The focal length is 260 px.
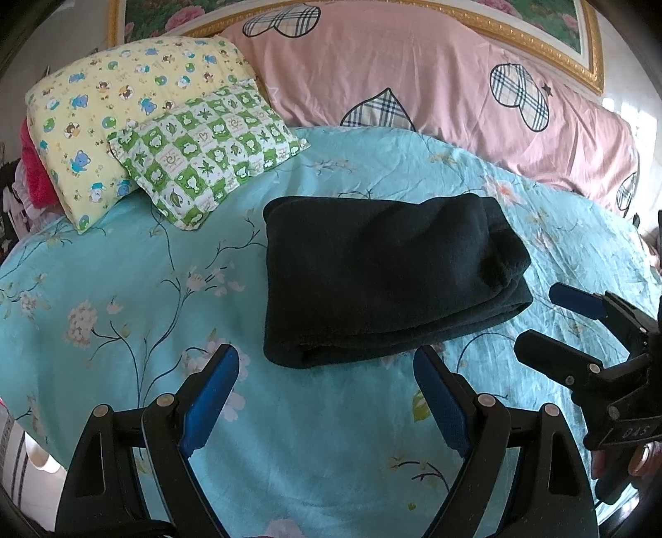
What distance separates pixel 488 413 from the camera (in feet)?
0.201

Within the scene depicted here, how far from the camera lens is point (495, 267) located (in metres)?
0.188

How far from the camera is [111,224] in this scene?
318mm

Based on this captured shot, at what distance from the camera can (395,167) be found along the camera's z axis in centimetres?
44.7

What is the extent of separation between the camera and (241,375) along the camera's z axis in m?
0.176

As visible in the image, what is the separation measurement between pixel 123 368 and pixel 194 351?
0.254 ft

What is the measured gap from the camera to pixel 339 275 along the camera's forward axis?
0.579 feet

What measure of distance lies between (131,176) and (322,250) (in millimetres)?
352

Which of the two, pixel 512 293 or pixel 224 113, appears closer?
pixel 512 293

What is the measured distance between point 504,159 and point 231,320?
67.7 cm

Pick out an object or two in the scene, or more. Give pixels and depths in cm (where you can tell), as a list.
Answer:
- dark pants (385, 273): 17.8 cm
- yellow cartoon pillow (108, 112)
- green checked pillow (207, 149): 34.7 cm
- turquoise flowered bedsheet (124, 290): 22.9 cm

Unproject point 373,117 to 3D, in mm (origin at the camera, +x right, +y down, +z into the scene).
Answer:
(113, -374, 504)

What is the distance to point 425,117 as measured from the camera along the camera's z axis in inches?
18.27

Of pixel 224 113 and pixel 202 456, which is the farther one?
pixel 224 113

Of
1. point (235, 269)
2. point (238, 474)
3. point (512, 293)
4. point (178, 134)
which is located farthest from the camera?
point (178, 134)

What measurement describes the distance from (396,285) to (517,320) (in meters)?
0.168

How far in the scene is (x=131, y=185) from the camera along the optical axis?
12.76 inches

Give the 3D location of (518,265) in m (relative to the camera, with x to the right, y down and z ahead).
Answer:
(0.172, -0.011, 0.180)
